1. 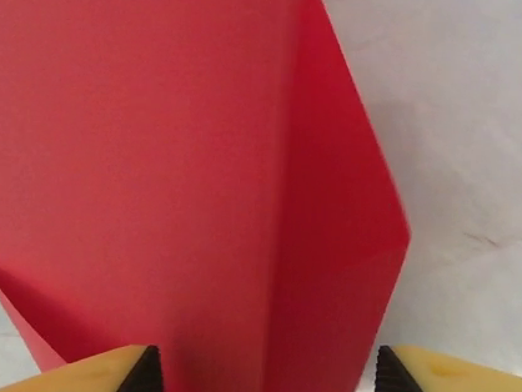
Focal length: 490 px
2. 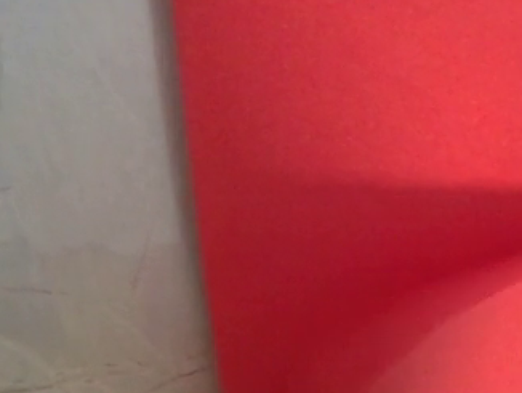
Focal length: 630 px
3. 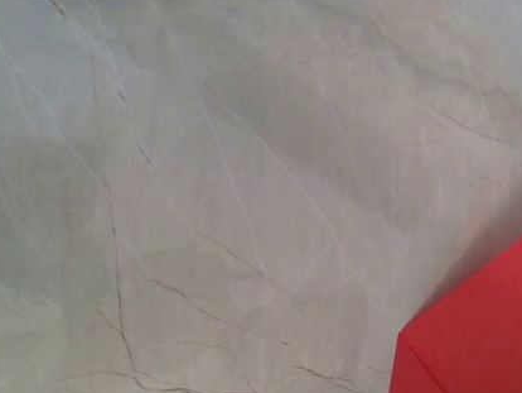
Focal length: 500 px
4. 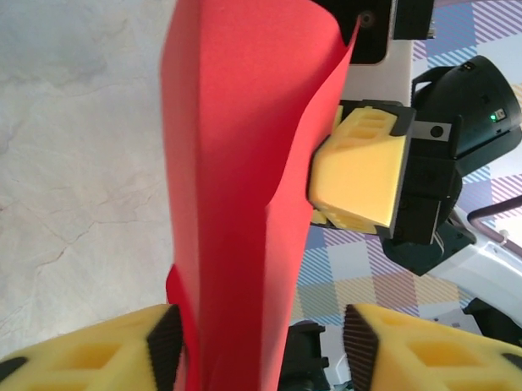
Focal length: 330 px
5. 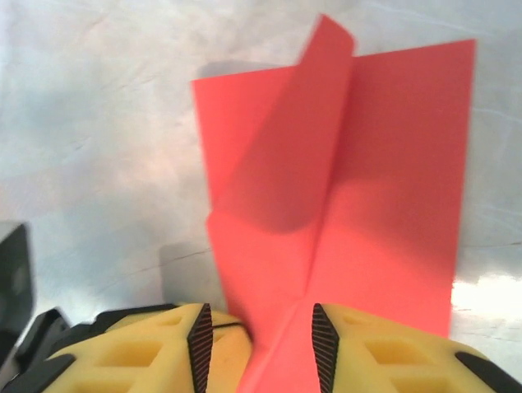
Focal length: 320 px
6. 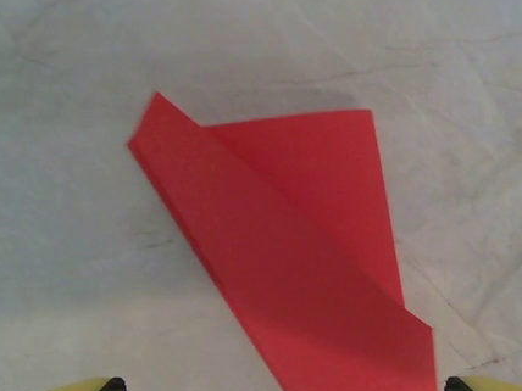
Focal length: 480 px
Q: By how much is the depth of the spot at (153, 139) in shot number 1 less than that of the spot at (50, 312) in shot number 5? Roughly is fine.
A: 6cm
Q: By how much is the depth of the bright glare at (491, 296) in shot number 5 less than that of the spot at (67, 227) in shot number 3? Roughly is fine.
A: 2cm
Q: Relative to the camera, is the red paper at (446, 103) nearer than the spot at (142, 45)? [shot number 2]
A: no
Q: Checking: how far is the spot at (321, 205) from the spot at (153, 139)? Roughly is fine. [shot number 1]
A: 4cm
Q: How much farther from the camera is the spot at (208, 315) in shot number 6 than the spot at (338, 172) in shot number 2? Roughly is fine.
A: 5cm
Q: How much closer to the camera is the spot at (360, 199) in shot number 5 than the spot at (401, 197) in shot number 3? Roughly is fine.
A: 5cm
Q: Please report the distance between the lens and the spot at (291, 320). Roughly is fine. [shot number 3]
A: 15cm
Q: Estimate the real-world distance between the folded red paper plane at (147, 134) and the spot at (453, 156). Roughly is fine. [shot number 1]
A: 7cm
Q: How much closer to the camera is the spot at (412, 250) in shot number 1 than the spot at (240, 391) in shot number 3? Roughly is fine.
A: 3cm
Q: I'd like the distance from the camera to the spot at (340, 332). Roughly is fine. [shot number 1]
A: 12cm
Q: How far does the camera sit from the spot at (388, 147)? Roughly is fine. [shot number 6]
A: 17cm
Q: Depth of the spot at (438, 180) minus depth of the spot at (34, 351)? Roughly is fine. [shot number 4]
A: 10cm
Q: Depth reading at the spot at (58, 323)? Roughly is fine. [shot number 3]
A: 12cm
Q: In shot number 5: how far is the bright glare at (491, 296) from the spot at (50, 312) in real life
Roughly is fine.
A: 20cm
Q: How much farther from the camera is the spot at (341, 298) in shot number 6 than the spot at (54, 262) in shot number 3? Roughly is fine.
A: 4cm
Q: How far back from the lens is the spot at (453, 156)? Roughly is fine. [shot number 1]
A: 11cm
